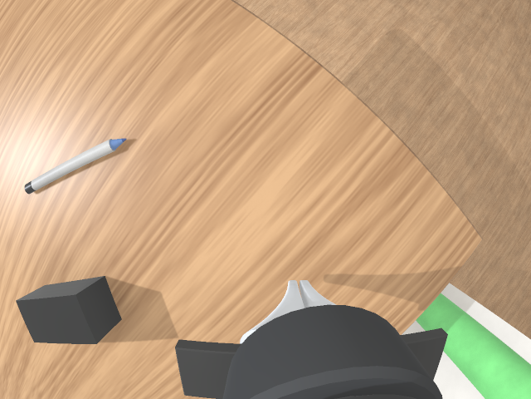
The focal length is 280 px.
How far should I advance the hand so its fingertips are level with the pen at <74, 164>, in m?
0.011 m
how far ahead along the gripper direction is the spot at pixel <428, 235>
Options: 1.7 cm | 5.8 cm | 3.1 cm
1.7 cm
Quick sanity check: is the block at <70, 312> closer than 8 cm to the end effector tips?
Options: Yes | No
No
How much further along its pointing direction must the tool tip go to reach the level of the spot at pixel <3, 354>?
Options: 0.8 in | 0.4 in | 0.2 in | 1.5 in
0.8 in
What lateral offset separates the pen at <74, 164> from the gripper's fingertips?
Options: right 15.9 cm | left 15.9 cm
left 15.9 cm
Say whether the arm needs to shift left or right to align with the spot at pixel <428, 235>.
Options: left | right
right
